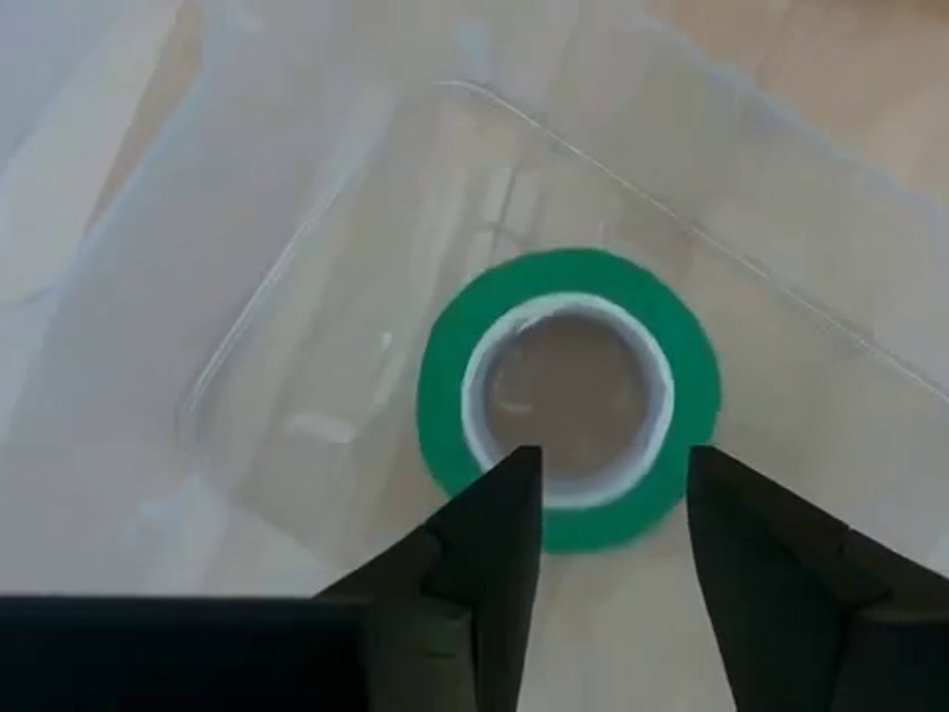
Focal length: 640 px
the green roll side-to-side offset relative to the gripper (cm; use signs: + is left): 0.2
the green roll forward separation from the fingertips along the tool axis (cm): 4.0
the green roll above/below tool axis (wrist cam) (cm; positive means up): 2.5
